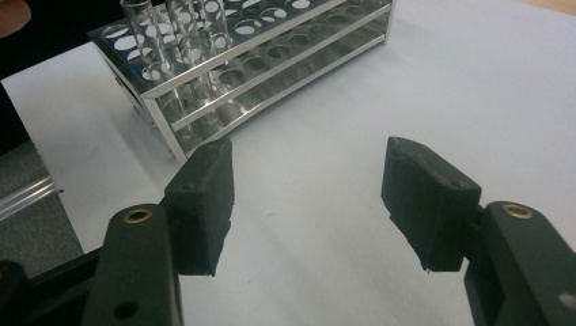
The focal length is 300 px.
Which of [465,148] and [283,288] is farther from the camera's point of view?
[465,148]

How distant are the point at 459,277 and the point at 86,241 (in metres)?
0.232

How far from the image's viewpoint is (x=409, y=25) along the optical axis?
1.088 ft

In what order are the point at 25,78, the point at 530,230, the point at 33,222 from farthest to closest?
the point at 33,222 → the point at 25,78 → the point at 530,230

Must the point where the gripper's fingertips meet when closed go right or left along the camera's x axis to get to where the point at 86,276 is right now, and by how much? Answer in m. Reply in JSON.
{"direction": "left", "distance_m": 0.055}

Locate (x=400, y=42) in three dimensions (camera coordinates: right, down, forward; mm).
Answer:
(119, -127, 310)

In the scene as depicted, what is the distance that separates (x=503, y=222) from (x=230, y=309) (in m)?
0.143

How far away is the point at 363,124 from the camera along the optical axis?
0.793 ft

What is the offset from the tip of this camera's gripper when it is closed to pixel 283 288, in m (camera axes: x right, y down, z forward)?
(-0.011, 0.065, 0.055)

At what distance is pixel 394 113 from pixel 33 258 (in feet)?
3.696

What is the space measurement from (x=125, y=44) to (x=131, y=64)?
0.088 feet

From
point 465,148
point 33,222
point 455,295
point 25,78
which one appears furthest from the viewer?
point 33,222

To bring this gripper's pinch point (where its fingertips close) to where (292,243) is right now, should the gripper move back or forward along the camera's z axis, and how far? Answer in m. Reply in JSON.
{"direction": "forward", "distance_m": 0.071}

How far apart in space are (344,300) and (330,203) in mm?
62

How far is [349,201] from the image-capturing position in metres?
0.199

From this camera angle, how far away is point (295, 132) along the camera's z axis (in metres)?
0.242

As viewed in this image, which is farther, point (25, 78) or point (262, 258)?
point (25, 78)

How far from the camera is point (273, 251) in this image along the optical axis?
7.12 inches

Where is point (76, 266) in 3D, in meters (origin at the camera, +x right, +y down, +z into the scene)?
(-0.048, 0.024, 0.067)

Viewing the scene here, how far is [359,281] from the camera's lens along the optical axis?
16.7cm

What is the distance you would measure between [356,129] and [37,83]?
33.3cm

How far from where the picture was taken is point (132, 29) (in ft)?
0.541

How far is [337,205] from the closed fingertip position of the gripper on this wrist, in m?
0.091

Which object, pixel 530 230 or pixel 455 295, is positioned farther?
pixel 455 295

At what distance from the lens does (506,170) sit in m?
0.204

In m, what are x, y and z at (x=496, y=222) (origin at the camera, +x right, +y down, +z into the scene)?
(0.046, 0.013, 0.065)

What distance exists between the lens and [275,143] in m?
0.236
